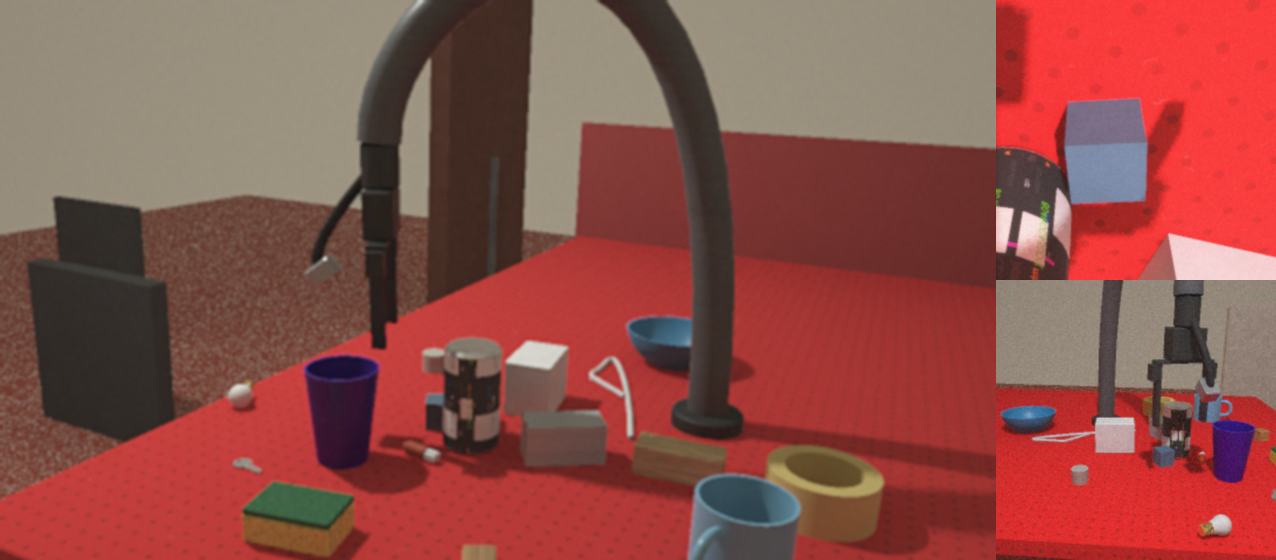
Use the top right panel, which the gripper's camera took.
The cube at (1105,151) sits 0.186 m from the camera.
Along the camera's viewing axis, pixel (1216,188) is 0.253 m out.
Seen from the camera, of pixel (1109,232) and pixel (1057,187) the further one is pixel (1109,232).
The z-distance from the camera to pixel (1165,156) is 0.236 m.
How much farther pixel (1262,187) is than pixel (1010,22) from the camera: 0.072 m.
